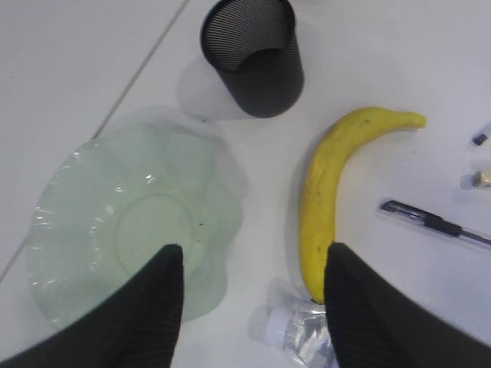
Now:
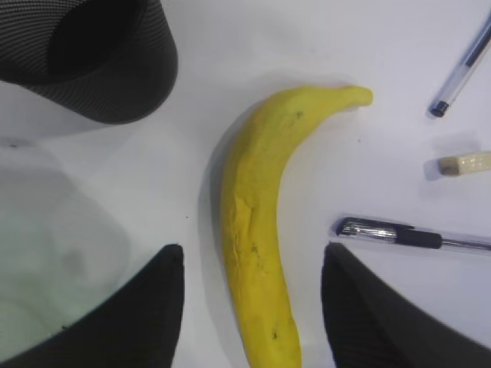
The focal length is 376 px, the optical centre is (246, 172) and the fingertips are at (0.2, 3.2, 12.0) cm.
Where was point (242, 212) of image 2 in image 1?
[316, 171]
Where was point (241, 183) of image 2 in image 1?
[320, 154]
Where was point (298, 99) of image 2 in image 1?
[369, 112]
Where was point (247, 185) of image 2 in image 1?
[323, 155]
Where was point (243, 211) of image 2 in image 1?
[317, 170]
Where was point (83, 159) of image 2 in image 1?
[236, 134]
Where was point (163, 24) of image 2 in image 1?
[297, 55]
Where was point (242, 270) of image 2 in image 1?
[308, 204]
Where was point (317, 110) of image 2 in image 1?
[381, 122]
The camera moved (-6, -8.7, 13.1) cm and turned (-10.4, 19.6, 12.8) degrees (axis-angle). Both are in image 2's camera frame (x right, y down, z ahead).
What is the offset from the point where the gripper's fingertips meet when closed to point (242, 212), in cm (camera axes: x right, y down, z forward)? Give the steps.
In image 1: (316, 171)
Lens distortion: small
Corrected for the turn = (316, 171) rotated by (10.4, -19.6, -12.8) degrees = (177, 101)
Parallax in y = 101 - 212 = -111 px
Pixels from centre = 101 - 172 = -71 px
Depth = (focal length · move down - pixels from centre · move ahead) / parallax = (376 · (-8.7) - (-71) · 13.1) / (-111) = (-3271.2 - (-930.1)) / (-111) = -2341.1 / (-111) = 21.1 cm
Right of the camera = (x - centre x) · depth / focal length = (242 - 246) · 21.1 / 376 = -0.2 cm
Down from the camera = (y - centre y) · depth / focal length = (212 - 172) · 21.1 / 376 = 2.2 cm
From the fingertips = (right, down, depth) - fingertips = (-0.2, 2.2, 21.1) - (0.2, 3.2, 12.0) = (-0.4, -1.0, 9.1) cm
If I closed now, would that point be between the fingertips? no
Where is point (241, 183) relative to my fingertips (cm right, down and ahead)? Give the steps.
In image 1: (320, 154)
Lens distortion: small
Corrected for the turn = (320, 154) rotated by (10.4, -19.6, -12.8) degrees = (177, 83)
Parallax in y = 83 - 183 = -100 px
Pixels from centre = 83 - 172 = -89 px
Depth = (focal length · move down - pixels from centre · move ahead) / parallax = (376 · (-8.7) - (-89) · 13.1) / (-100) = (-3271.2 - (-1165.9)) / (-100) = -2105.3 / (-100) = 21.1 cm
Right of the camera = (x - centre x) · depth / focal length = (241 - 246) · 21.1 / 376 = -0.3 cm
Down from the camera = (y - centre y) · depth / focal length = (183 - 172) · 21.1 / 376 = 0.6 cm
From the fingertips = (right, down, depth) - fingertips = (-0.3, 0.6, 21.1) - (0.2, 3.2, 12.0) = (-0.5, -2.6, 9.1) cm
If I closed now, would that point be between the fingertips? no
